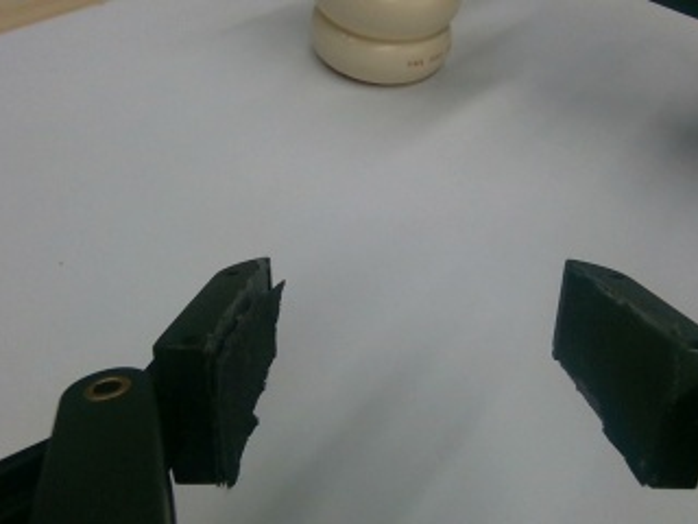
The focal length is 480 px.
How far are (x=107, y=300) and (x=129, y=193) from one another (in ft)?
0.216

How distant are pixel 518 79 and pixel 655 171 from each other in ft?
0.388

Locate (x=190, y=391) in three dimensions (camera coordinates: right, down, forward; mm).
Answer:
(-23, 19, 70)

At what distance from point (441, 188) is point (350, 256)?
75 mm

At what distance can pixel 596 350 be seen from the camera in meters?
0.085

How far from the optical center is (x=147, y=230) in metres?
0.242

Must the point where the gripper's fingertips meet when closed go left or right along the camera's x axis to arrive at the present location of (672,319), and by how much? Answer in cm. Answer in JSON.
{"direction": "right", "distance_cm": 3.6}

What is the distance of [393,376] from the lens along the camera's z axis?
20.4 cm

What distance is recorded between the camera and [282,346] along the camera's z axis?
20.9 centimetres

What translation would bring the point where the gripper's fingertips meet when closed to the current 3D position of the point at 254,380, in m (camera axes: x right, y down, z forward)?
(-0.033, 0.014, -0.027)

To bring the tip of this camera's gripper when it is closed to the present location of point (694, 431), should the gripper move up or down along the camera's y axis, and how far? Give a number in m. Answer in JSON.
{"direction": "down", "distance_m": 0.018}

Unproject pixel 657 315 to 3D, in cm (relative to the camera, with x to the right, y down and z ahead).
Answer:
(5.0, 0.9, 7.4)

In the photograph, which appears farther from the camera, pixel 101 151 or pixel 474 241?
pixel 101 151

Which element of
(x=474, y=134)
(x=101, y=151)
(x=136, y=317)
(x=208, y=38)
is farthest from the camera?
(x=208, y=38)

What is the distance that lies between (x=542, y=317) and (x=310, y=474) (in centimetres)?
13.0

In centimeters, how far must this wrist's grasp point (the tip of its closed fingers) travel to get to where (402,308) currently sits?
11.4

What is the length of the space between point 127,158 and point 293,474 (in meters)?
0.195

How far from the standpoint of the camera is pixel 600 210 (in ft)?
0.898

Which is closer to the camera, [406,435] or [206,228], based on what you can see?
[406,435]

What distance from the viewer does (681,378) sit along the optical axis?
0.216 ft

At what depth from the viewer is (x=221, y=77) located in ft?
1.054

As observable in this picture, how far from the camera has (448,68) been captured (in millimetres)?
349

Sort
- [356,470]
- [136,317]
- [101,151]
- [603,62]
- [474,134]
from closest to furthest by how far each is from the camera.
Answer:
1. [356,470]
2. [136,317]
3. [101,151]
4. [474,134]
5. [603,62]

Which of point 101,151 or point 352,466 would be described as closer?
point 352,466

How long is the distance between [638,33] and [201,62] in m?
0.372

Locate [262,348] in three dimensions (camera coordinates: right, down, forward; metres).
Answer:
(-0.016, 0.017, 0.092)

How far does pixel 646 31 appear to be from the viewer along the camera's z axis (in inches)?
16.16
